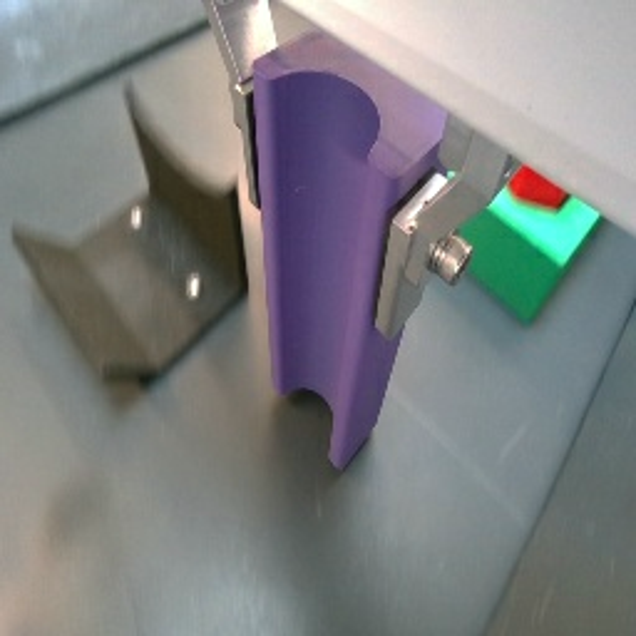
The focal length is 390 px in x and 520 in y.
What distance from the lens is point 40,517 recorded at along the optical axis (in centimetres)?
21.0

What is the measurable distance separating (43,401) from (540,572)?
291mm

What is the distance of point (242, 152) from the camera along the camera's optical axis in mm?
364

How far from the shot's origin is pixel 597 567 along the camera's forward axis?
175 mm

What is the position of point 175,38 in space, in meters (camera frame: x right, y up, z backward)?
(-0.162, 0.251, -0.459)

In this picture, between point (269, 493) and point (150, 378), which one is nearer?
point (269, 493)

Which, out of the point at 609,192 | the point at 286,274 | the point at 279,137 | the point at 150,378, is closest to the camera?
the point at 609,192

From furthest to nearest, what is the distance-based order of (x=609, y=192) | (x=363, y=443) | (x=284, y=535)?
(x=363, y=443) > (x=284, y=535) > (x=609, y=192)

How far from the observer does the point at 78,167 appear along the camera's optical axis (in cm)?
34.8

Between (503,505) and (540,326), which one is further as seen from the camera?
(540,326)

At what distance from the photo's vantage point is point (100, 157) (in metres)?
0.355

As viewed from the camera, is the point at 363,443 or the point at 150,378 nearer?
the point at 363,443

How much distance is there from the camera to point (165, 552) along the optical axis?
0.203m

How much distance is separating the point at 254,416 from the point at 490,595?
14.8 centimetres

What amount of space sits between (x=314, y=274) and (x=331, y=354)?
0.036 m

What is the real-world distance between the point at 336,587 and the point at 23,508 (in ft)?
0.572

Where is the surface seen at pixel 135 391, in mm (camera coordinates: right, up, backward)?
(-112, -35, -247)

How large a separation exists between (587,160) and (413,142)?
57 millimetres

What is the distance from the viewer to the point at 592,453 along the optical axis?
21.6 centimetres

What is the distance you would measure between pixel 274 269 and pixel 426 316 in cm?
14.8

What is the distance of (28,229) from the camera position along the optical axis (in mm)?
311

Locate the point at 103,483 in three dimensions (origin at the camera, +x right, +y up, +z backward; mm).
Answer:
(-118, -71, -219)

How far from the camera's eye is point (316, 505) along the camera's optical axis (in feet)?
0.711
